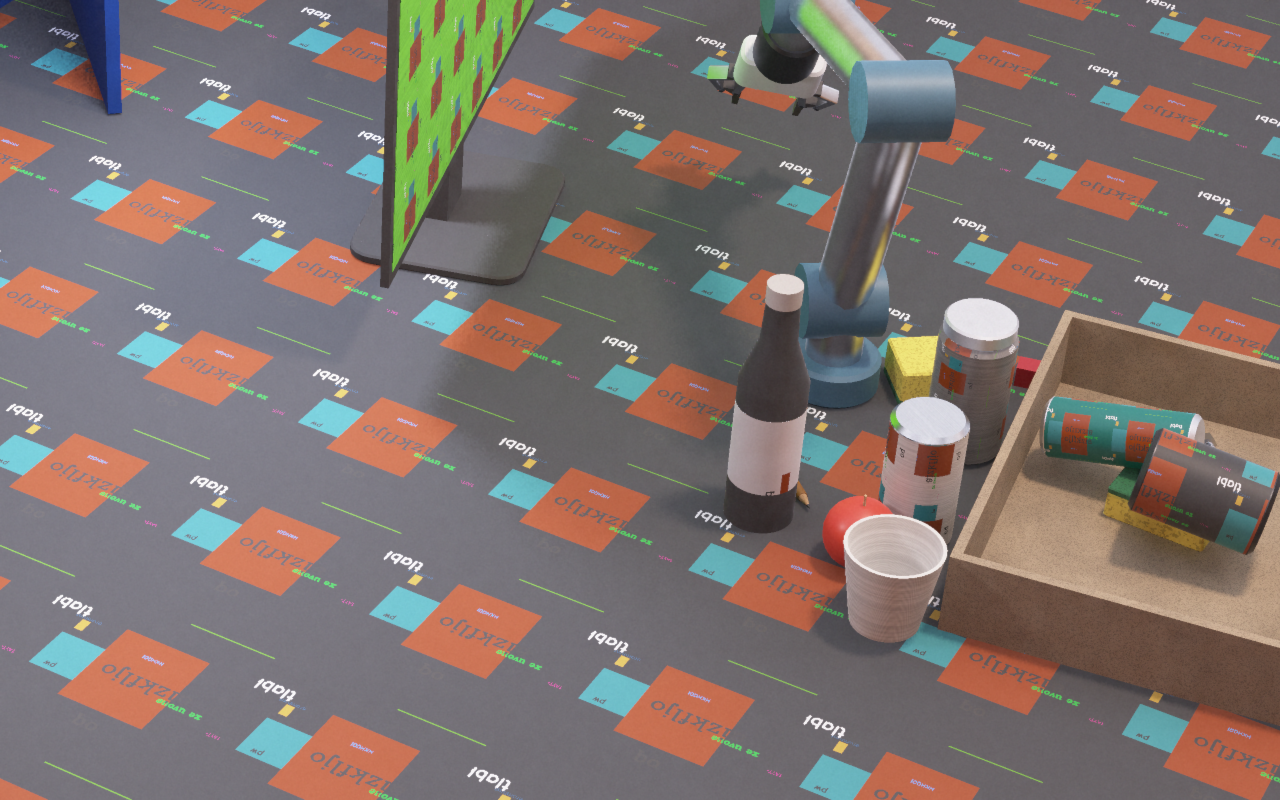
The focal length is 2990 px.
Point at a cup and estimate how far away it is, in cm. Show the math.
Pixel: (891, 574)
Endpoints: (895, 515), (895, 641)
Size in the image = 641 - 515 = 126 px
True size ≈ 10.3 cm
Distance = focal length × true size / size in the image = 2990 × 10.3 / 126 = 244.4 cm
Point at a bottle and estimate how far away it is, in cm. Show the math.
Pixel: (769, 417)
Endpoints: (735, 399), (806, 407)
Size in the image = √((806 - 735)² + (407 - 399)²) = 71 px
True size ≈ 5.9 cm
Distance = focal length × true size / size in the image = 2990 × 5.9 / 71 = 248.5 cm
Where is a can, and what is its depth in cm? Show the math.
Pixel: (1109, 430)
Endpoints: (1118, 465), (1125, 405)
Size in the image = √((1125 - 1118)² + (465 - 405)²) = 60 px
True size ≈ 5.1 cm
Distance = focal length × true size / size in the image = 2990 × 5.1 / 60 = 254.1 cm
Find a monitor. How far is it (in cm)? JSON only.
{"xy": [431, 159], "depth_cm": 270.2}
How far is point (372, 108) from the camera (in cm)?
306.1
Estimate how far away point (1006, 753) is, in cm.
231.4
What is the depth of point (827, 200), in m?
2.98
